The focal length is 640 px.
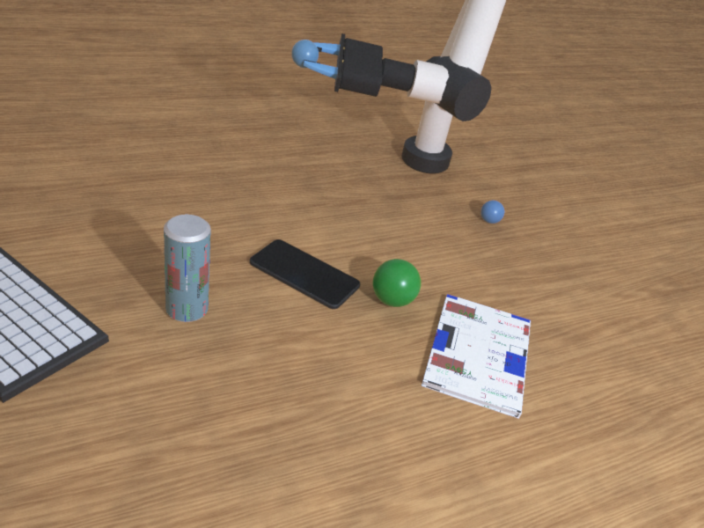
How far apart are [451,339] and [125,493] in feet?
1.43

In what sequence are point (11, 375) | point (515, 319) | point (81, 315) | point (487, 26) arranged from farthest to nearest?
point (487, 26) → point (515, 319) → point (81, 315) → point (11, 375)

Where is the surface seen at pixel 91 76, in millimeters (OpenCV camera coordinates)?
(-528, -381, 1306)

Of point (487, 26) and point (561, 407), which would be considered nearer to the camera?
point (561, 407)

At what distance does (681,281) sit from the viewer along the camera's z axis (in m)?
1.07

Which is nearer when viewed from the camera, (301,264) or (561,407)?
(561,407)

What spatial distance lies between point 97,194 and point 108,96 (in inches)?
13.55

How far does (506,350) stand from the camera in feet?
2.80

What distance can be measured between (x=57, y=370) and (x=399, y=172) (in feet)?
2.30

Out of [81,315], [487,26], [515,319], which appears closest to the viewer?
[81,315]

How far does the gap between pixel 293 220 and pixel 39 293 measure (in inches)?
15.30

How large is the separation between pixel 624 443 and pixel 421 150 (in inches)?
25.15

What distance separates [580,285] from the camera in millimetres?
1011

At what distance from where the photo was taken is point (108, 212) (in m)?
0.96

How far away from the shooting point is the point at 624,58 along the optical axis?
198.1cm

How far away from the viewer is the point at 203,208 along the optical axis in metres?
1.01

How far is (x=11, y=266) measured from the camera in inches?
32.15

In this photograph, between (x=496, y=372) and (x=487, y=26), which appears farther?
(x=487, y=26)

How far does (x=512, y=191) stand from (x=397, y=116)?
32.6 cm

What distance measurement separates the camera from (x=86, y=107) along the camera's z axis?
3.939 feet

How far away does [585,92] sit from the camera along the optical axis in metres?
1.69

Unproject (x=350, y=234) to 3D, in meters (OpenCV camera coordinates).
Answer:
(-0.002, -0.047, 1.019)

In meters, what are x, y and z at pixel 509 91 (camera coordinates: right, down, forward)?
(0.392, -0.430, 1.608)
